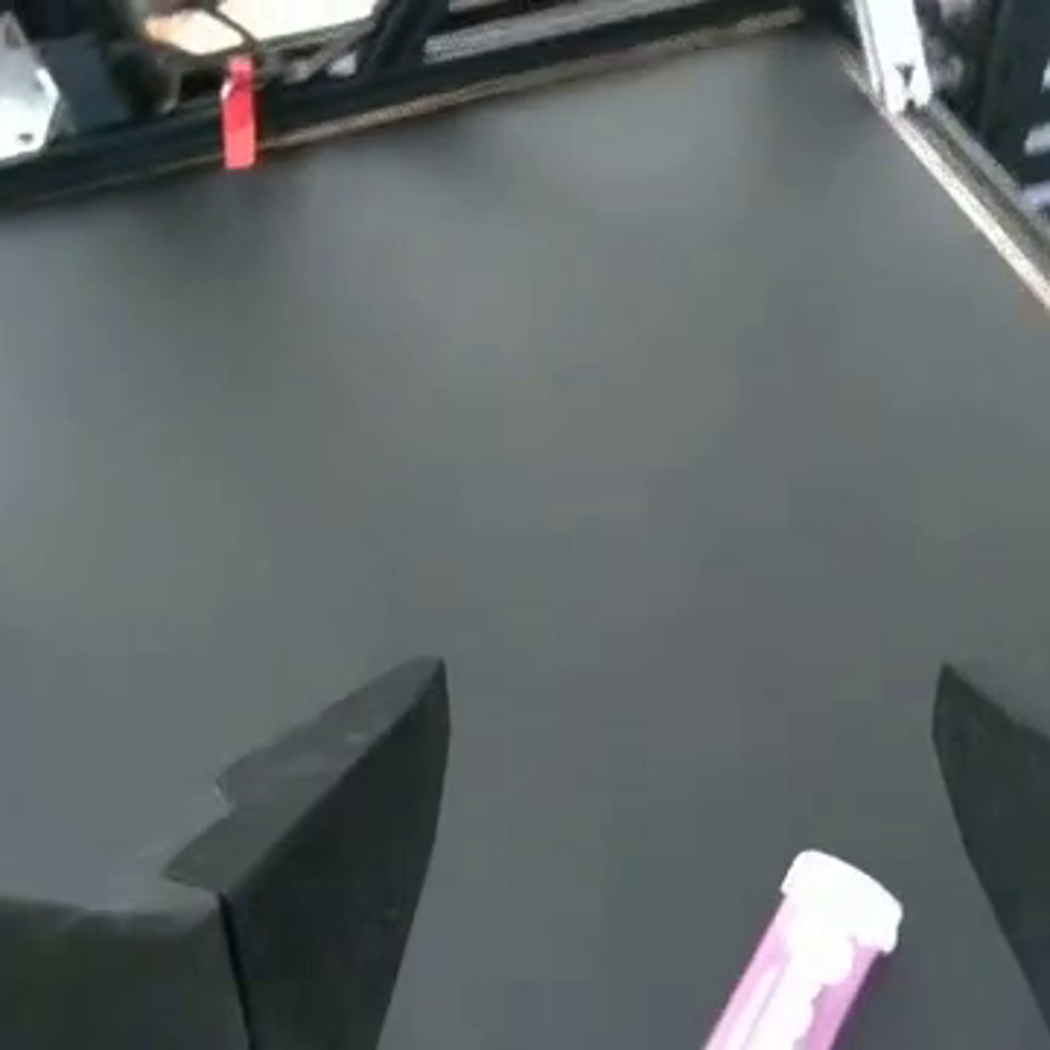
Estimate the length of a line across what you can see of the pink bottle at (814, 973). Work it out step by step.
Physical size ~ 2.2 cm
Edge pixels: (760, 948), (855, 993)
Apparent size = sqrt((855 - 760)**2 + (993 - 948)**2) = 105 px
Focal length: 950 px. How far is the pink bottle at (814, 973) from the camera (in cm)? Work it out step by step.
Distance from the camera = focal length * physical size / apparent size = 950 * 2.2 / 105 = 19.9 cm
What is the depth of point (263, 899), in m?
0.06
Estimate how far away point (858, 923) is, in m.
0.21
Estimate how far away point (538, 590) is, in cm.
29.5
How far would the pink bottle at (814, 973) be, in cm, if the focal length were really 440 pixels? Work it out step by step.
Distance from the camera = focal length * physical size / apparent size = 440 * 2.2 / 105 = 9.2 cm
